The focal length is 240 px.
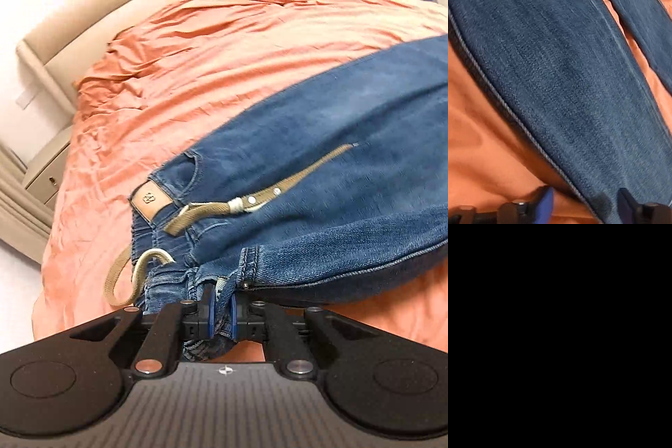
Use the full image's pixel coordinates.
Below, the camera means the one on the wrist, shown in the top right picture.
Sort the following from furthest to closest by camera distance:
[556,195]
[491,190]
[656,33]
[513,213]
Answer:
1. [656,33]
2. [556,195]
3. [491,190]
4. [513,213]

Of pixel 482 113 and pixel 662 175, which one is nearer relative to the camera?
pixel 482 113

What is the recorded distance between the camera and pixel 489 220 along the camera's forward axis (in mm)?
84

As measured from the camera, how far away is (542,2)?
19.3 cm

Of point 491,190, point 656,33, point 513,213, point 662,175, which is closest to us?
point 513,213

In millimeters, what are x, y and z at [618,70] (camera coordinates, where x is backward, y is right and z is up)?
(-229, 57, 42)

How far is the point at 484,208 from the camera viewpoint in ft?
0.411

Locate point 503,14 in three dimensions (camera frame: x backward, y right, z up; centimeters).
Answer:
(-16.5, -4.3, 7.3)

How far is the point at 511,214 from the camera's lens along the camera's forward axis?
0.273 feet

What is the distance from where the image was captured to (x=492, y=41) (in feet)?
0.495

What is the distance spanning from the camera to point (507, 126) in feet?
0.488

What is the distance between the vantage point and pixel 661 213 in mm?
78

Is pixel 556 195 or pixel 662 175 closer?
pixel 556 195

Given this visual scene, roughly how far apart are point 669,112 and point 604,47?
0.440 ft

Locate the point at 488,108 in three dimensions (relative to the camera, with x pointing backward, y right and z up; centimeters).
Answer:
(-14.5, -4.5, 0.3)

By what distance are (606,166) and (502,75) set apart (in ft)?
0.318

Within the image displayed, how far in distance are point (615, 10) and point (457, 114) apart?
23.9cm

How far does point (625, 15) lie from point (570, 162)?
0.220 meters

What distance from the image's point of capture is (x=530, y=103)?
0.501 ft

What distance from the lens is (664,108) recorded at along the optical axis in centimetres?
28.3

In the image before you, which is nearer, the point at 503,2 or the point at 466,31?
the point at 466,31

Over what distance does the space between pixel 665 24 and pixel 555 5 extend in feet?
0.878

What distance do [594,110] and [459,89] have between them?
0.100 m
